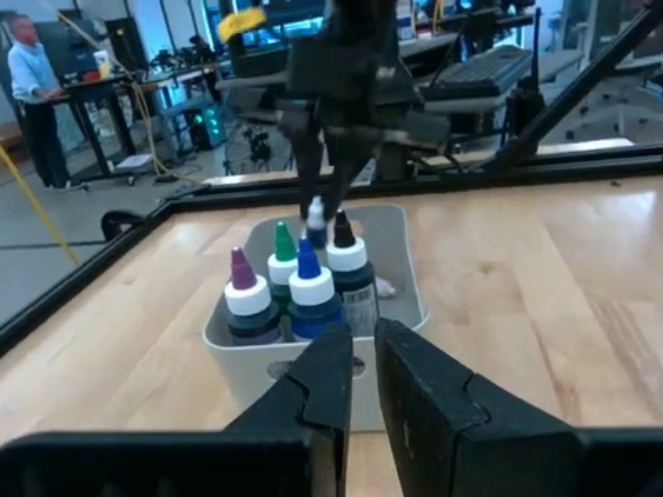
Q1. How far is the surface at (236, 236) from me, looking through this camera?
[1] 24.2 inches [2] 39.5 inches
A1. 1

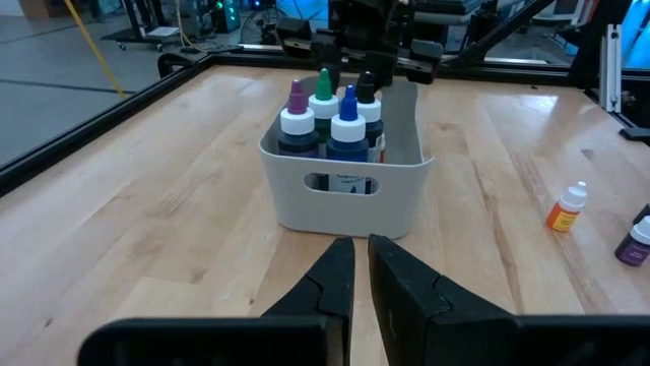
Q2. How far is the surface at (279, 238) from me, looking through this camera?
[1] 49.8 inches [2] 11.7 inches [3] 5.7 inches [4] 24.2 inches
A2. 2

